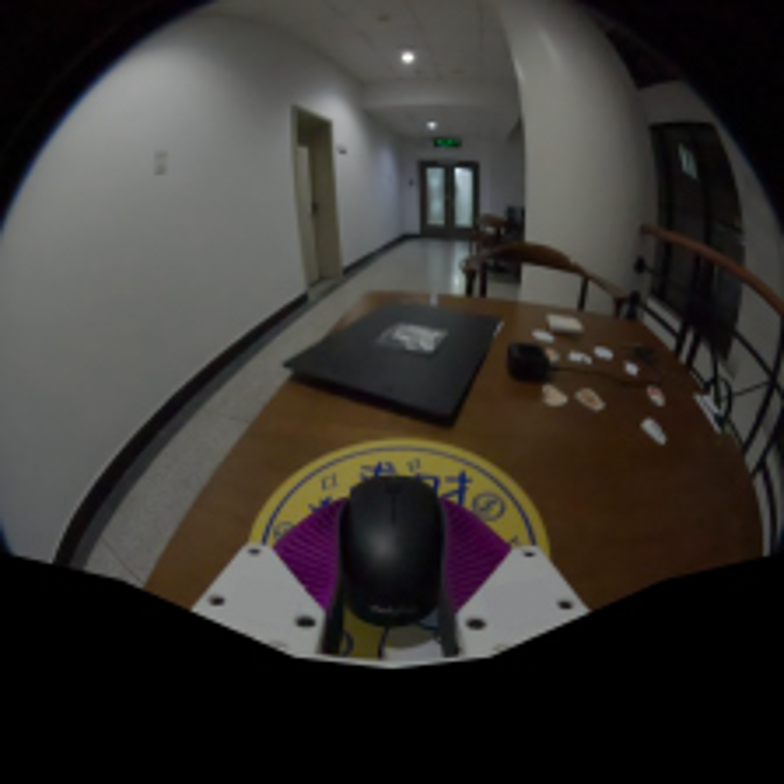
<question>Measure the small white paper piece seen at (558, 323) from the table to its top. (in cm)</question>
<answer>1.6 cm</answer>
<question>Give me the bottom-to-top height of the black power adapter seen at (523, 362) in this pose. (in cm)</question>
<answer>3.1 cm</answer>
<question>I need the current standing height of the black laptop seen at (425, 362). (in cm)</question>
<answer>1.5 cm</answer>
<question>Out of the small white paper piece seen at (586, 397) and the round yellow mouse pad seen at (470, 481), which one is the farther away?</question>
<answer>the small white paper piece</answer>
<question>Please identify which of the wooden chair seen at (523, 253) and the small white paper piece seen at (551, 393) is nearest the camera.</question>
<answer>the small white paper piece</answer>
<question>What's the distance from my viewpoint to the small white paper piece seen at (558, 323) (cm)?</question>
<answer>48.4 cm</answer>
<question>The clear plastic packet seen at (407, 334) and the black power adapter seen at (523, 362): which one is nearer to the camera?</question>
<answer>the black power adapter</answer>
